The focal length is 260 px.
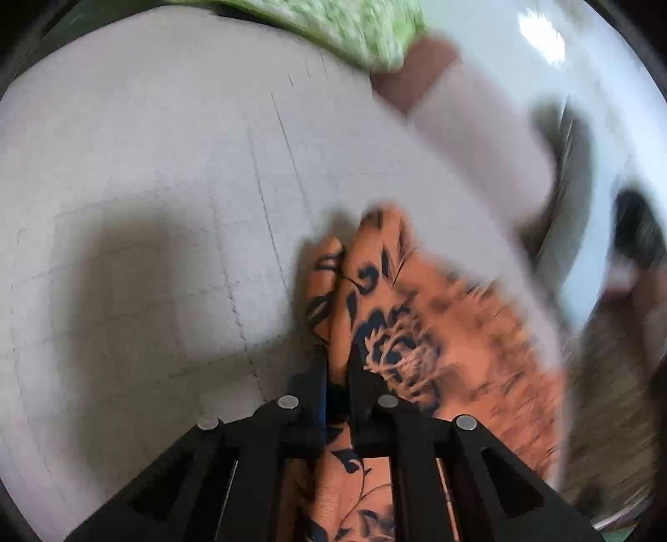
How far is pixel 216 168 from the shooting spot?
0.141 metres

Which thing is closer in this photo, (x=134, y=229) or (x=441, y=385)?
(x=134, y=229)

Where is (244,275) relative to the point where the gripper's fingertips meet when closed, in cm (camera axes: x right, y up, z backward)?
(-4.7, 4.0, 0.0)

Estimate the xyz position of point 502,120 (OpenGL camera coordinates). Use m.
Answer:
(0.329, 0.321, -0.338)

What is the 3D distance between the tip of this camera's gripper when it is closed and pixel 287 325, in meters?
0.028

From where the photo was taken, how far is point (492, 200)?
1.428ft

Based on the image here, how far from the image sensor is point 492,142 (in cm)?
36.7

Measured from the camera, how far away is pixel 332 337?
0.111 meters

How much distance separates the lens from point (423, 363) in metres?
0.140

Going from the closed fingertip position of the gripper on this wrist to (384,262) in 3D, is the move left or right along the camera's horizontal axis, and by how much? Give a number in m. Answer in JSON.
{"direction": "right", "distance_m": 0.029}

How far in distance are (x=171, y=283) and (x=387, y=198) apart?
0.195 metres

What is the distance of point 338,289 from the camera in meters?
0.125

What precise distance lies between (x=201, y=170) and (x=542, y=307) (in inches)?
24.57

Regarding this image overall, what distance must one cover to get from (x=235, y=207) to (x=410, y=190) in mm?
200

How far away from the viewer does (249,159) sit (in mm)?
157

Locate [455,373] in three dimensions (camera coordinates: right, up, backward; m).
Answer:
(0.083, -0.060, -0.153)

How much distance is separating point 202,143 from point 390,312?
16.7 cm

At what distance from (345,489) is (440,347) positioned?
103 mm

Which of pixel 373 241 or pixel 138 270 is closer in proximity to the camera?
pixel 138 270

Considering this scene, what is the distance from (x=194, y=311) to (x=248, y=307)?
0.093ft

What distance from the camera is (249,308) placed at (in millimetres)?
127

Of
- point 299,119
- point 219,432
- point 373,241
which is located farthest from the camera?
point 299,119

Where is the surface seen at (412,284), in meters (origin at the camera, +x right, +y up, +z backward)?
(0.050, 0.000, -0.157)

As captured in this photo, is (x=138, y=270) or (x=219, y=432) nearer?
(x=219, y=432)

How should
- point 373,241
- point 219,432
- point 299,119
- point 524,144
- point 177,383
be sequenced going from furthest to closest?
point 524,144
point 299,119
point 373,241
point 177,383
point 219,432

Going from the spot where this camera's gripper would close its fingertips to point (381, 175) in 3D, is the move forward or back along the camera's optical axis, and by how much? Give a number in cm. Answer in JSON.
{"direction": "forward", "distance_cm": 11.1}

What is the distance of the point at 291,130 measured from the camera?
19.1 centimetres
